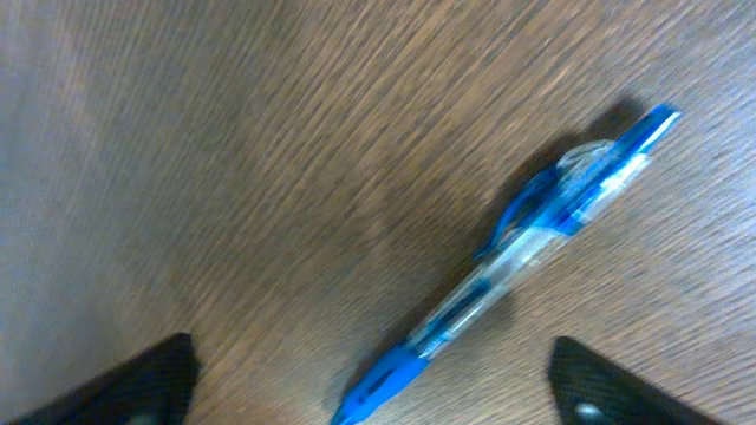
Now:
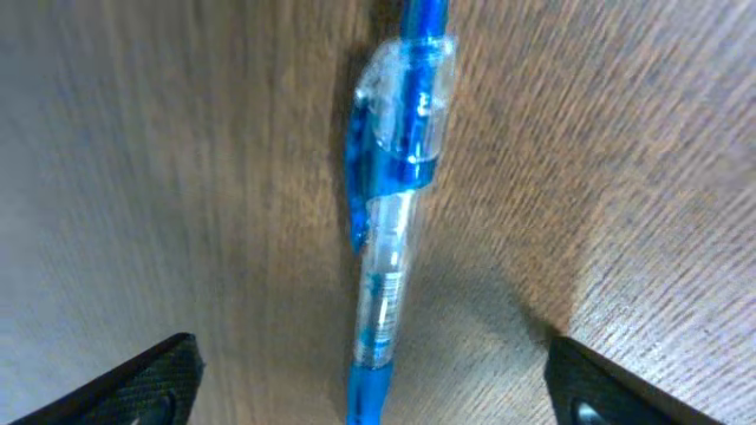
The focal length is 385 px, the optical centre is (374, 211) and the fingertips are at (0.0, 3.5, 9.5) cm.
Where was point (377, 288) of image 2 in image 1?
[480, 291]
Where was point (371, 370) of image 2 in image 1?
[416, 357]
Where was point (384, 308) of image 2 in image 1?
[471, 309]
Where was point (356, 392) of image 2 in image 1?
[385, 372]
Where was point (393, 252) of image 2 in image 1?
[511, 270]
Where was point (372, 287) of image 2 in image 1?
[476, 288]
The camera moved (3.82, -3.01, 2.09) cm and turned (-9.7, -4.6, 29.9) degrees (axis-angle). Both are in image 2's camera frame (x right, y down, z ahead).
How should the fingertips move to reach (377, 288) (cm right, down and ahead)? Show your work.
Same point in image 1: (480, 291)
Lens distortion: small
Without the rotation = (480, 291) rotated by (9.7, 4.6, -29.9) degrees = (522, 157)
Shift in x = 522 − 377 = 145 px
Pixels from centre = 522 − 374 = 148 px
Depth = (focal length × move right − pixels from centre × move ahead) / shift = (385 × 3.82 − 148 × 2.09) / 145 = (1470.7 − 309.32) / 145 = 1161.38 / 145 = 8.0 cm
Right of the camera = (x − centre x) × depth / focal length = (377 − 374) × 8.0 / 385 = 0.1 cm
Down from the camera = (y − centre y) × depth / focal length = (288 − 211) × 8.0 / 385 = 1.6 cm
Offset = (right, down, depth) − fingertips = (0.1, 1.6, 8.0) − (0.0, 3.5, 9.5) = (0.1, -1.9, -1.5) cm
Between the fingers? no
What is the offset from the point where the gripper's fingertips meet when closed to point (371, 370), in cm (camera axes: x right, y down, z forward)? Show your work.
Same point in image 1: (416, 357)
Lens distortion: small
Without the rotation = (416, 357) rotated by (9.7, 4.6, -29.9) degrees = (494, 245)
Shift in y = 245 − 370 = -125 px
Pixels from centre = 245 − 211 = 34 px
Depth = (focal length × move down − pixels from centre × move ahead) / shift = (385 × (-3.01) − 34 × 2.09) / (-125) = (-1158.85 − 71.06) / (-125) = -1229.91 / (-125) = 9.8 cm
Right of the camera = (x − centre x) × depth / focal length = (371 − 374) × 9.8 / 385 = -0.1 cm
Down from the camera = (y − centre y) × depth / focal length = (370 − 211) × 9.8 / 385 = 4.0 cm
Offset = (right, down, depth) − fingertips = (-0.1, 4.0, 9.8) − (0.0, 3.5, 9.5) = (-0.1, 0.5, 0.3) cm
Between the fingers? yes
